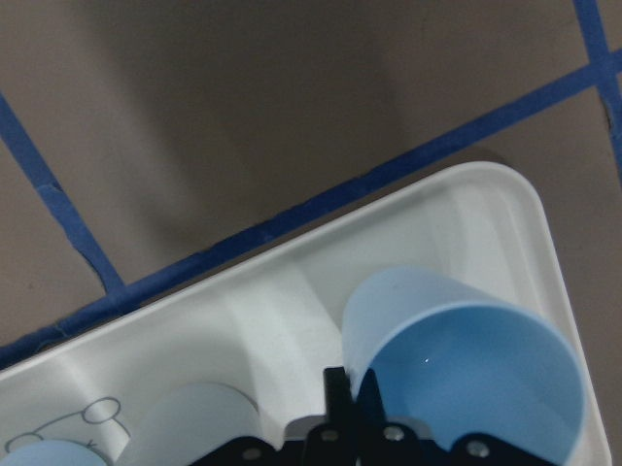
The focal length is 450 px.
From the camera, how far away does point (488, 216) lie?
228mm

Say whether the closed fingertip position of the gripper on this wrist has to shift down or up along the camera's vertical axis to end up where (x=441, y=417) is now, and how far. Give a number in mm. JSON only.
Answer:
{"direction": "down", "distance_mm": 21}

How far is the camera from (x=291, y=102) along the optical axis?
0.207 m

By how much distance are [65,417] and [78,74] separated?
0.171 metres

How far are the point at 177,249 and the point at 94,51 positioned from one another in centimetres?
9.5

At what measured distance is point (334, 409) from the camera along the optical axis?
0.422 feet

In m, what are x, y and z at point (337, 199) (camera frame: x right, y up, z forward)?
(0.011, 0.016, 0.221)

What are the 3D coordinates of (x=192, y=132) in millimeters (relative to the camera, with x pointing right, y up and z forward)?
(-56, 46, 206)

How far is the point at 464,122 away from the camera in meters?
0.217

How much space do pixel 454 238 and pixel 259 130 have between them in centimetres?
11.1

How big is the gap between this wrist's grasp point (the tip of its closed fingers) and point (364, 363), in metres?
0.025

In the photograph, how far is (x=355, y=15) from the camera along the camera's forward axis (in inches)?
7.89

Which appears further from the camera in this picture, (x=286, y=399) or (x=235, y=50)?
(x=286, y=399)

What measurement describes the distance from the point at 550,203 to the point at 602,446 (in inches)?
6.29

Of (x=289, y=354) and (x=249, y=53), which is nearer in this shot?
(x=249, y=53)

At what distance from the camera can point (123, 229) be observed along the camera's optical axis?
21.4 cm

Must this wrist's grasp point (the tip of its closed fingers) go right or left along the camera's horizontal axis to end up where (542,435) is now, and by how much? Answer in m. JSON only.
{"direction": "right", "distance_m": 0.071}

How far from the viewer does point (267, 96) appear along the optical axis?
0.205 m

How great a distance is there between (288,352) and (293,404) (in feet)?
0.102

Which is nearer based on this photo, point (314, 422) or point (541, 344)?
point (314, 422)

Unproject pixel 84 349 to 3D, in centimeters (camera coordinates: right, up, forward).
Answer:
(-11.5, -5.9, 22.4)

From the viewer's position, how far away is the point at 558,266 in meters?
0.240

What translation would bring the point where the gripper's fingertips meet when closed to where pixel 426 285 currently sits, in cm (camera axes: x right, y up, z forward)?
(3.3, 3.7, 2.0)

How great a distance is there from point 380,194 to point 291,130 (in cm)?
5.4

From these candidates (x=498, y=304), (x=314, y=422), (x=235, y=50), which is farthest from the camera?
(x=235, y=50)

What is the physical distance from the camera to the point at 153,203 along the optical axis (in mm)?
213

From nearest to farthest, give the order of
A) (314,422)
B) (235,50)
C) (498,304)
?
(314,422) → (498,304) → (235,50)
